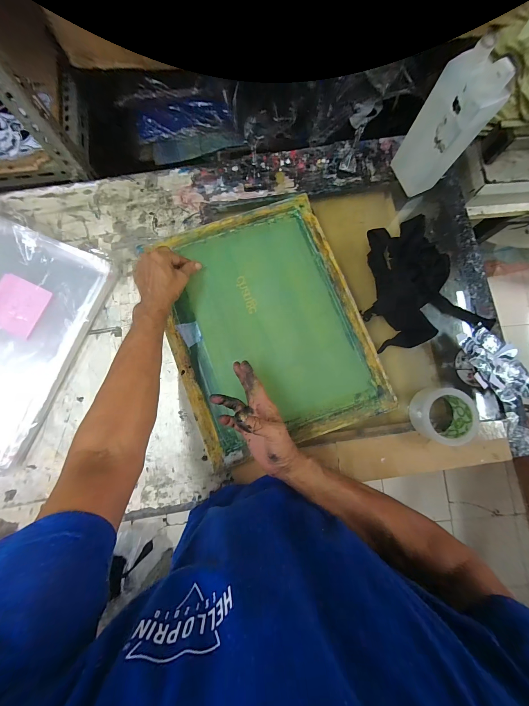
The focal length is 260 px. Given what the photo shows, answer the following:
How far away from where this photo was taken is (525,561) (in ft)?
3.864

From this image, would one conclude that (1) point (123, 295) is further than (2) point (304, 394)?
Yes

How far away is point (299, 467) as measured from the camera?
361 mm

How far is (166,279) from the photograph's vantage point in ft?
1.393

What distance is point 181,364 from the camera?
1.603 ft

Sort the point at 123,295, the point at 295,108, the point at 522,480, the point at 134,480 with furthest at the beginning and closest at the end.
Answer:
the point at 522,480
the point at 295,108
the point at 123,295
the point at 134,480

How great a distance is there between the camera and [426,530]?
1.071 feet

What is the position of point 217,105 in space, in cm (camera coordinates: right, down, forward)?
(-12.7, -66.5, 67.8)

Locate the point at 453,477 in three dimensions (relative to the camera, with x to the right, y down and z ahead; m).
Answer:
(0.889, 0.587, 1.229)

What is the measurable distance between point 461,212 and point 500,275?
1115 millimetres

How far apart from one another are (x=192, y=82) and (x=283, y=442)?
875 mm

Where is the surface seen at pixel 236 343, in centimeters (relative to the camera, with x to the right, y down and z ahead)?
(-5.4, -1.8, 49.5)

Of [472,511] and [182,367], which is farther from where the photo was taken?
[472,511]

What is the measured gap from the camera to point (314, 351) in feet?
1.596

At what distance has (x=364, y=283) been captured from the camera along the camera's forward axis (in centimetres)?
57.9

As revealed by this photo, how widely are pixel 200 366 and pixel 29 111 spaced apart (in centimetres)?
51.6

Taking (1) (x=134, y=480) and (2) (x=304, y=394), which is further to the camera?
(2) (x=304, y=394)

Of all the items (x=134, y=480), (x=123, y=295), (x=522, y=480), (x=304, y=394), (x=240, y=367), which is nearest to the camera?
(x=134, y=480)

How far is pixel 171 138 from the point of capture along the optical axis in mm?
724

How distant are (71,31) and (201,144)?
0.352 meters

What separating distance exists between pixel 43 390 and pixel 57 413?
5.1cm

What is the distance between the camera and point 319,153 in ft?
1.845

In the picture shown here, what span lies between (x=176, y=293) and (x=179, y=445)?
29.1 centimetres
